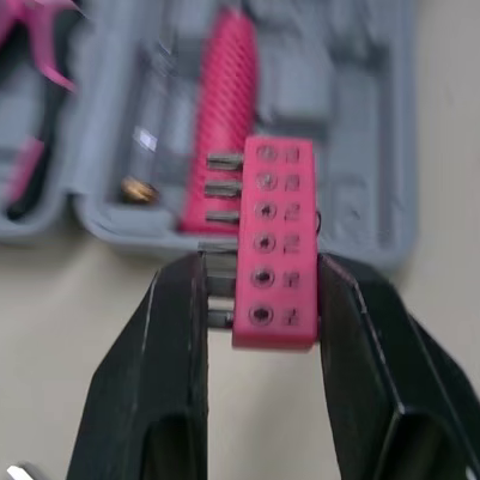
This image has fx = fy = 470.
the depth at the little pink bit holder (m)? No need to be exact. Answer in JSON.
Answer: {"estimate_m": 0.09}
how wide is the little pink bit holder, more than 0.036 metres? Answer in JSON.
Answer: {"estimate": false}
